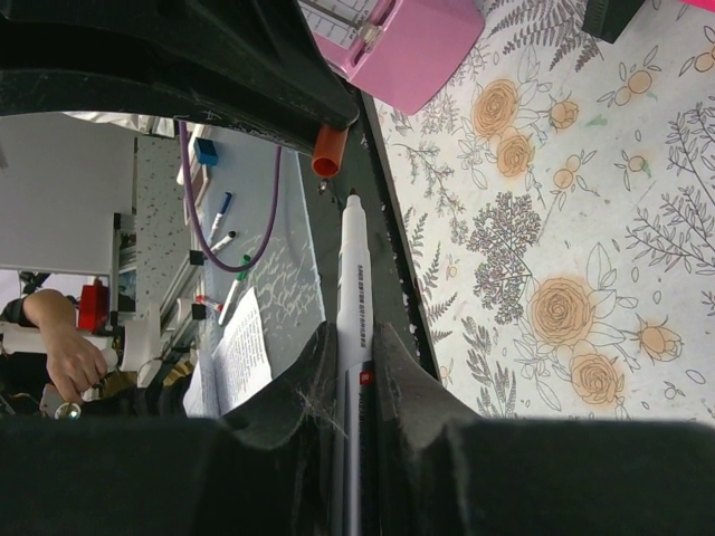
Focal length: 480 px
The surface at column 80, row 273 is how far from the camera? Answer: 217.2 cm
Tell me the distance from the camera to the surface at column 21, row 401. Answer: 90.3 cm
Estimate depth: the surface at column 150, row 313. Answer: 105.1 cm
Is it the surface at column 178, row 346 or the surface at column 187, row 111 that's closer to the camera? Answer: the surface at column 187, row 111
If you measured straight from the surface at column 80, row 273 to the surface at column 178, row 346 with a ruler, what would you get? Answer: 153.2 cm
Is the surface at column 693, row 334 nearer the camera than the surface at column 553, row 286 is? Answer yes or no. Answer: yes
